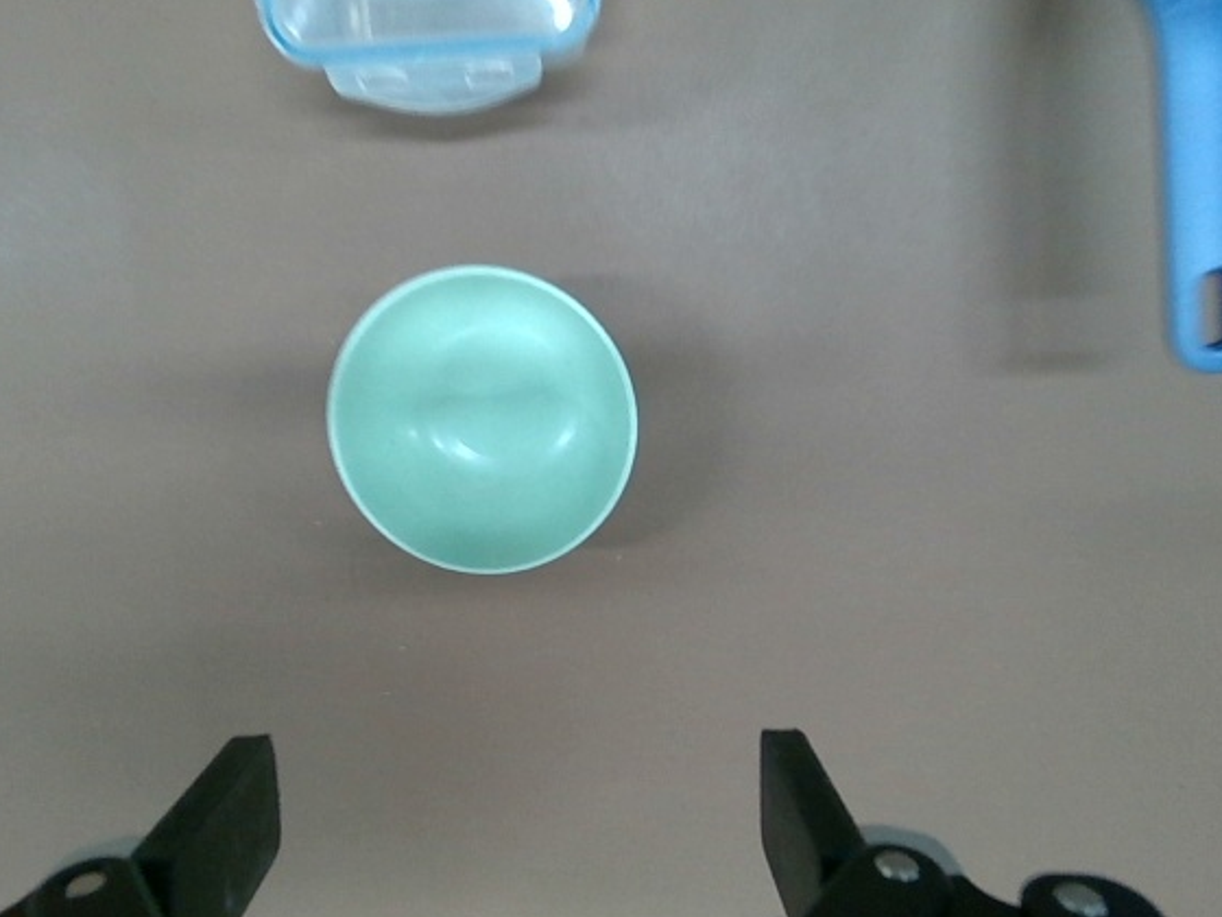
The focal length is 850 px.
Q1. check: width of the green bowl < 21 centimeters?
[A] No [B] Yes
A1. B

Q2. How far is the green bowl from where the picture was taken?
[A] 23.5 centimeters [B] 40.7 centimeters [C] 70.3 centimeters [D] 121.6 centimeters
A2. B

